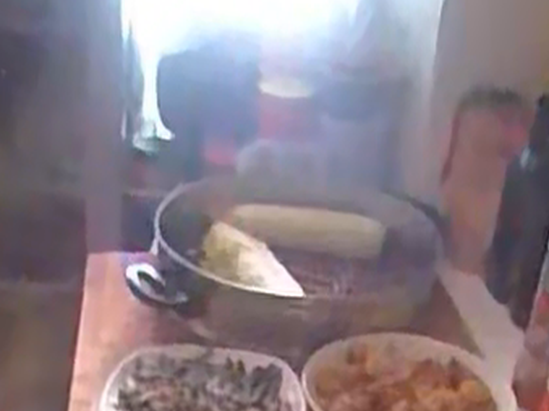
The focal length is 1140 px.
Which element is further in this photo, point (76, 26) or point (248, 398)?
point (76, 26)

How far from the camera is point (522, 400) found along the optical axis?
1.046m

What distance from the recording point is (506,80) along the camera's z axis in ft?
3.322

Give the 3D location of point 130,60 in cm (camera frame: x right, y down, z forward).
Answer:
(-16.9, -17.0, 133.7)

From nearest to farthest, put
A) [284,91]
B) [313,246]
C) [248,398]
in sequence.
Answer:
[248,398]
[284,91]
[313,246]

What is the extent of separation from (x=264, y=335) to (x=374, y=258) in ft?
0.917

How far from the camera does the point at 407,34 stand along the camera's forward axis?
40.10 inches

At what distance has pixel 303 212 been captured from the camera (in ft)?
4.187

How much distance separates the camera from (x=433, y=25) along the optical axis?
1005 millimetres

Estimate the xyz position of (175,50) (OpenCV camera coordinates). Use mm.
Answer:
(-117, -183, 1349)

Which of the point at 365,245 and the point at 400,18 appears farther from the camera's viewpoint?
the point at 365,245

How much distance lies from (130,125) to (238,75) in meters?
0.178

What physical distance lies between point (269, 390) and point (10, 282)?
31.20 inches

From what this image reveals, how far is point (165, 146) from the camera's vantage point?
1382 mm

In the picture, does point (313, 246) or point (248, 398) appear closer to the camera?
point (248, 398)

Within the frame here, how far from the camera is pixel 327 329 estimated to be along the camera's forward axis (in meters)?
1.096

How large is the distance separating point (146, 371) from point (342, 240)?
411mm

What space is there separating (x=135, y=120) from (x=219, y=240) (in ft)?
0.890

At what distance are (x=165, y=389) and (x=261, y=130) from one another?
43.8 centimetres

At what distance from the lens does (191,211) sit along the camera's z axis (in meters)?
1.346

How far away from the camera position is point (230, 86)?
4.212 ft

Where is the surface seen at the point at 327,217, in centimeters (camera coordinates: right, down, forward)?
(6.2, 1.4, 131.2)

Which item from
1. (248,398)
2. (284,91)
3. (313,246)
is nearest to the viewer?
(248,398)
